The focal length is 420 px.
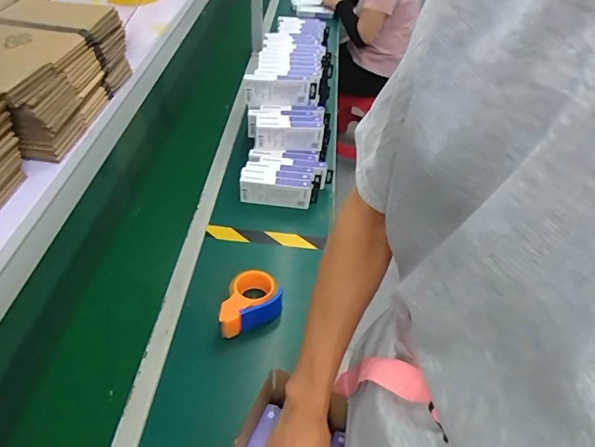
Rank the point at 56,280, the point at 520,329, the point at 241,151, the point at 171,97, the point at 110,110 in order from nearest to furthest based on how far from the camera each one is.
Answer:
the point at 520,329 < the point at 110,110 < the point at 56,280 < the point at 241,151 < the point at 171,97

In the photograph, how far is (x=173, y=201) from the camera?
3.979 feet

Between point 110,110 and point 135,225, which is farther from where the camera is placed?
point 135,225

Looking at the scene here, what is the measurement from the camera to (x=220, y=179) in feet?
3.77

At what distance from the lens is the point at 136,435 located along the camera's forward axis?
2.270ft

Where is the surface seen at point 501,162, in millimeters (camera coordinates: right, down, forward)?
(127, -38, 274)

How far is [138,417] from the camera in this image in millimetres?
708

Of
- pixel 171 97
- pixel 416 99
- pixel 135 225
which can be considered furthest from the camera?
pixel 171 97

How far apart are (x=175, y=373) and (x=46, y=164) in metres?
0.47

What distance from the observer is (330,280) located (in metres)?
0.50

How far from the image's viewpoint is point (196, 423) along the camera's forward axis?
0.75 metres

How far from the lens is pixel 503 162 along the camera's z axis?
27.4cm

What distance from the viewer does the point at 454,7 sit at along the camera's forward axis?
0.965ft

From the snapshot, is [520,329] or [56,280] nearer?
[520,329]

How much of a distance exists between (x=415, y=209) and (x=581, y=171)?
0.497ft

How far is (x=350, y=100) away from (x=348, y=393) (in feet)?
7.27

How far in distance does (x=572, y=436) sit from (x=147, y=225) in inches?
40.44

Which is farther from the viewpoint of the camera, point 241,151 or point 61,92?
point 241,151

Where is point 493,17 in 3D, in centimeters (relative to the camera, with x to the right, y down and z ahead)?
(12.4, -13.0, 27.7)

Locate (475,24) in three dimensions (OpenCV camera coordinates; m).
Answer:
(0.117, -0.131, 0.288)

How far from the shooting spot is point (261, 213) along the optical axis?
108.8 centimetres

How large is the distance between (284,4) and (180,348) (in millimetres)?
1857

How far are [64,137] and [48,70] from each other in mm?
70
